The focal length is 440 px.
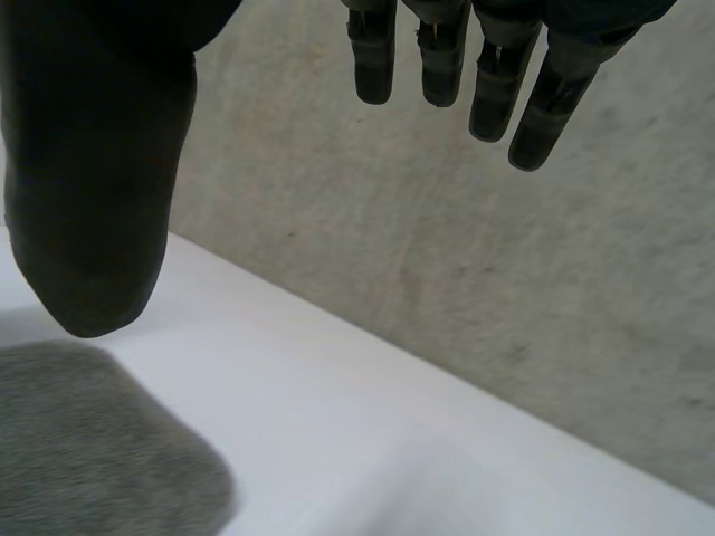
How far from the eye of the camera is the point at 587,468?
0.524 meters

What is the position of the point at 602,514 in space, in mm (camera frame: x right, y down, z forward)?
(261, 262, 457)

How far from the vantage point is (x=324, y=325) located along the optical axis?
704 millimetres

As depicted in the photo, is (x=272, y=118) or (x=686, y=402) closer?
(x=686, y=402)

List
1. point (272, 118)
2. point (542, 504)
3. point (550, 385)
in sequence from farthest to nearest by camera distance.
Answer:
point (272, 118) > point (550, 385) > point (542, 504)

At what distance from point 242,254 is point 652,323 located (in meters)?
0.664

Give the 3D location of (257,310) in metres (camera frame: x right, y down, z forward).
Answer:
(-0.151, 0.073, 0.693)

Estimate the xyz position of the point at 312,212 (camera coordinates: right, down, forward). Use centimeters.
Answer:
(-7.1, -8.9, 76.2)

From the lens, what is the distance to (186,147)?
0.906 metres

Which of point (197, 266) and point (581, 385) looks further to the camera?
point (197, 266)

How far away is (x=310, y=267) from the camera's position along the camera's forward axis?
2.538 feet

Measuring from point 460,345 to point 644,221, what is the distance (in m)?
0.286

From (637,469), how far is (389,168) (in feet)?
1.723

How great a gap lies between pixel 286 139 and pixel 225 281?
0.273 metres

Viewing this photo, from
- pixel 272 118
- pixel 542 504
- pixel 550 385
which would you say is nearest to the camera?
pixel 542 504

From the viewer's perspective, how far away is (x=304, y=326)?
2.241ft

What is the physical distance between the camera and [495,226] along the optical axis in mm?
615

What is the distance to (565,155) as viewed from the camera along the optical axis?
56.4 centimetres

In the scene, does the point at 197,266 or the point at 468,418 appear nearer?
the point at 468,418

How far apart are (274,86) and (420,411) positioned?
597mm

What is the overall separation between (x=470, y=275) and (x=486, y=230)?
2.67 inches

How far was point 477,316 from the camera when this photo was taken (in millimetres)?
636

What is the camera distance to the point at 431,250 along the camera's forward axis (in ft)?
2.176
